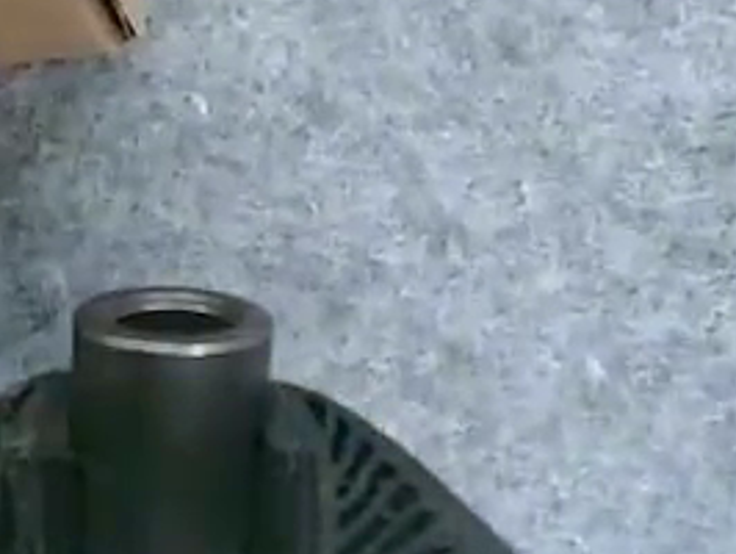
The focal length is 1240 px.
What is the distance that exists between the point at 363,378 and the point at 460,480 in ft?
0.059

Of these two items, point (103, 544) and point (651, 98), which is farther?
point (651, 98)

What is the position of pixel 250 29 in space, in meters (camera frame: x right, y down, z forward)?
(-0.016, -0.034, 0.170)

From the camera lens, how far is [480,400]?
0.164m

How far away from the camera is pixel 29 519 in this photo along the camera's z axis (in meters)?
0.111

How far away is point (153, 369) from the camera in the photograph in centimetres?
11.1

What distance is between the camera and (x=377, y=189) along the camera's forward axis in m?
0.167

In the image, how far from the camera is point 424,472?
0.111 meters

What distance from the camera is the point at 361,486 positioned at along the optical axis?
0.110 metres

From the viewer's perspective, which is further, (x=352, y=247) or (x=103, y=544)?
(x=352, y=247)

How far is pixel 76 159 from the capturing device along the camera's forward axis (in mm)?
169

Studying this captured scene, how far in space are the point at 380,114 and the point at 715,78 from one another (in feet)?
0.147

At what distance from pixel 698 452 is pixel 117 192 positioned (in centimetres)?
8.3

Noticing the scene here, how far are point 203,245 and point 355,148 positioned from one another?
0.96 inches

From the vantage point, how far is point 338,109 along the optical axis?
16.9cm

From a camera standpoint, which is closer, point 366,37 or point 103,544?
point 103,544

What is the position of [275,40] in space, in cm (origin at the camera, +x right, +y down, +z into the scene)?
(-1.3, -3.3, 17.0)

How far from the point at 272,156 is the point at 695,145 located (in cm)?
5.6

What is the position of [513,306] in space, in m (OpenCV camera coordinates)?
(0.019, 0.004, 0.165)

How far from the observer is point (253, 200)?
0.550 feet

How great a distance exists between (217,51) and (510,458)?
0.067 metres
